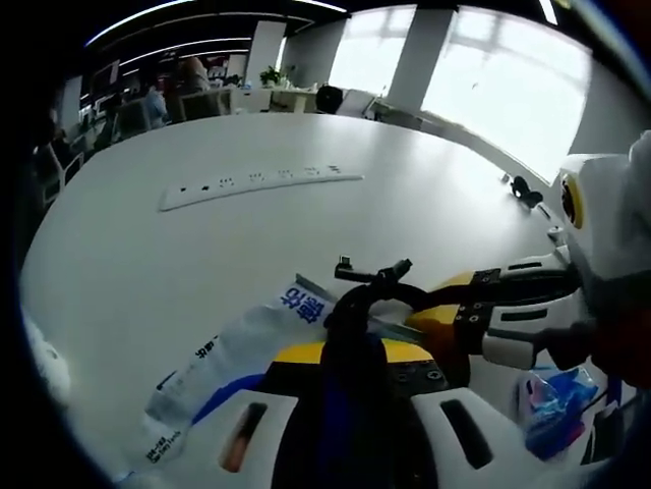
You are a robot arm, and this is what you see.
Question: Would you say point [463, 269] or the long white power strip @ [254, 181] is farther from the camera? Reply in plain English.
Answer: Measured from the camera, the farther of point [463, 269] and the long white power strip @ [254, 181] is the long white power strip @ [254, 181].

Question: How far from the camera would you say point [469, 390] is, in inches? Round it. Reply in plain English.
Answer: The camera is separated from point [469, 390] by 2 inches.

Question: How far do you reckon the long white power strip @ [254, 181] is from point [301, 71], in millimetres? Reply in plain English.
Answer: The straight-line distance between the long white power strip @ [254, 181] and point [301, 71] is 5280 millimetres.

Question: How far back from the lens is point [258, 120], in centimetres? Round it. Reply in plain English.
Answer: Relative to the camera, point [258, 120] sits at a depth of 53 centimetres.

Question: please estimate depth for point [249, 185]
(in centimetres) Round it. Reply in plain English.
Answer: From the lens, point [249, 185] is about 24 centimetres away.

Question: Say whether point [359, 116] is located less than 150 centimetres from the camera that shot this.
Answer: Nope.

